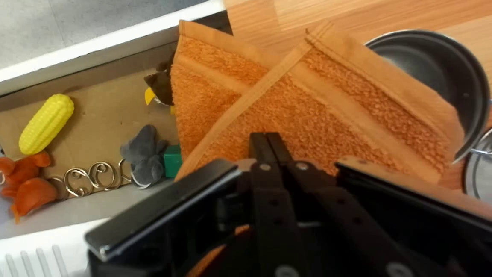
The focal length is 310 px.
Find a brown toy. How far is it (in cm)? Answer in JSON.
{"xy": [31, 192], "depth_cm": 38.9}
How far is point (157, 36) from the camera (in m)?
0.309
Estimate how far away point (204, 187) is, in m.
0.104
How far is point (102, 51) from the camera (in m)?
0.311
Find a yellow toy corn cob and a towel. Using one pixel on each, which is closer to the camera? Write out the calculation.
Yellow toy corn cob: pixel (48, 121), depth ≈ 37.4 cm
Towel: pixel (344, 105), depth ≈ 17.3 cm
Comparison: 17.3 < 37.4
Answer: towel
